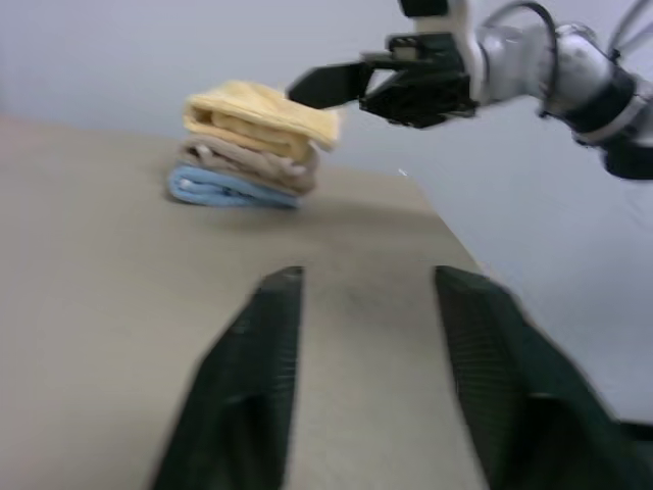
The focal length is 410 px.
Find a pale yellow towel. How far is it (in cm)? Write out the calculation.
Position in the image: (255, 111)
Opposite edges: (189, 98), (337, 138)
Size in the image = sqrt((337 - 189)^2 + (138 - 98)^2) = 153 px
Real size: about 16.8 cm
Distance = focal length * real size / size in the image = 410 * 16.8 / 153 = 45.0 cm
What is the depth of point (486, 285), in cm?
8.1
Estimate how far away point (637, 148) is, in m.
0.346
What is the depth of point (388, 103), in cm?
32.3
